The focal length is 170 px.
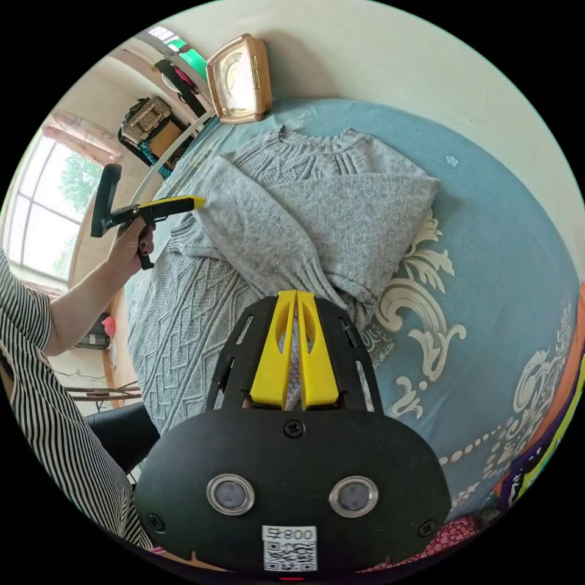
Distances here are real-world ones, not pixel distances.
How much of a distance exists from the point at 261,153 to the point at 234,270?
1.128 ft

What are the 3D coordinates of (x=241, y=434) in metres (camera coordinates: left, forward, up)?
(0.017, 0.042, -0.043)

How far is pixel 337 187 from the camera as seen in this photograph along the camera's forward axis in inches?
9.85

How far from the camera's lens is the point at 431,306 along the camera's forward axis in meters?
0.188

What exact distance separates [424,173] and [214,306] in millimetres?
474

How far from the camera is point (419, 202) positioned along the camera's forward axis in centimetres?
18.7

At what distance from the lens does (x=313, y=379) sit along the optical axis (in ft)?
0.215

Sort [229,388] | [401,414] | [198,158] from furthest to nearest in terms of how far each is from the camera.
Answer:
[198,158]
[401,414]
[229,388]

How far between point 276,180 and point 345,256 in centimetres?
24.5

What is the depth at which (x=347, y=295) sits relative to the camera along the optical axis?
22.1 cm

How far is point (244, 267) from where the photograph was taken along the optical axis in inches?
11.99

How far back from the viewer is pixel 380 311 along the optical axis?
0.220m

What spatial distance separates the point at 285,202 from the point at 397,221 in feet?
0.663

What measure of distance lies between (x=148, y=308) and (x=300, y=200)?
0.544m

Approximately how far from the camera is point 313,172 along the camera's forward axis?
0.932ft

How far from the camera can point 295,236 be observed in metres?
0.274

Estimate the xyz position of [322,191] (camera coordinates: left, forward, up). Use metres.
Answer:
(-0.050, 0.264, 0.185)

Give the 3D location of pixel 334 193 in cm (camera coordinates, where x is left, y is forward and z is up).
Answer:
(-6.7, 25.2, 17.5)

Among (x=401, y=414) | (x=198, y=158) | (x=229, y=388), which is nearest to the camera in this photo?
(x=229, y=388)

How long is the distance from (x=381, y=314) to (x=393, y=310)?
17 millimetres

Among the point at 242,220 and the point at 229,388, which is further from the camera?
the point at 242,220

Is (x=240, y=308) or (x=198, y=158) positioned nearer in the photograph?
(x=240, y=308)

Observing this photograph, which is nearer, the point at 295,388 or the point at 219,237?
the point at 295,388
